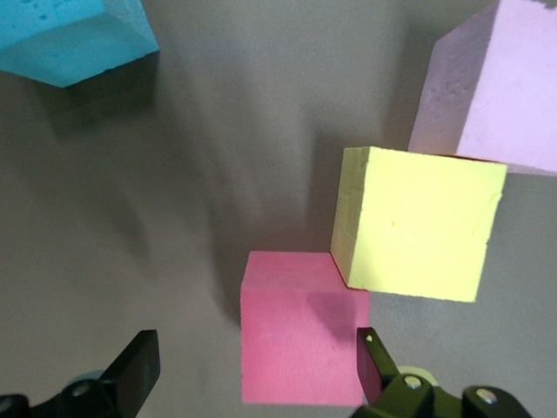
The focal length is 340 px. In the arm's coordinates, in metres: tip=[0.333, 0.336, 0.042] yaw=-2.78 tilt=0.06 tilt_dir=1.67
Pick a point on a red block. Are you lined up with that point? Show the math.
Red block: at (300, 331)
Where the gripper would land: (258, 333)
Offset right in the image ≈ 0.020 m
Offset up in the image ≈ 0.006 m
Image right, in the arm's axes = (cos(yaw), sin(yaw)) = (cos(-2.78), sin(-2.78)) = (-0.935, -0.354)
Image up, in the arm's axes = (-sin(yaw), cos(yaw)) = (0.354, -0.935)
Move = offset right · image right + offset up · image up = 0.020 · (-0.935, -0.354) + 0.006 · (0.354, -0.935) = (-0.017, -0.013) m
New position = tip + move = (0.333, 0.336) + (-0.017, -0.013) = (0.316, 0.323) m
Distance to move = √((-0.017)² + (-0.013)²) = 0.021 m
Lined up (within 0.02 m)? 0.021 ≥ 0.02, so no
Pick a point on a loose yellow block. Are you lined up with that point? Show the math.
Loose yellow block: at (418, 222)
Where the gripper would land: (258, 333)
Offset right in the image ≈ 0.071 m
Offset up in the image ≈ 0.057 m
Image right, in the arm's axes = (cos(yaw), sin(yaw)) = (cos(-2.78), sin(-2.78)) = (-0.935, -0.354)
Image up, in the arm's axes = (-sin(yaw), cos(yaw)) = (0.354, -0.935)
Move = offset right · image right + offset up · image up = 0.071 · (-0.935, -0.354) + 0.057 · (0.354, -0.935) = (-0.046, -0.078) m
New position = tip + move = (0.333, 0.336) + (-0.046, -0.078) = (0.287, 0.258) m
Distance to move = √((-0.046)² + (-0.078)²) = 0.091 m
Lined up (within 0.02 m)? 0.091 ≥ 0.02, so no
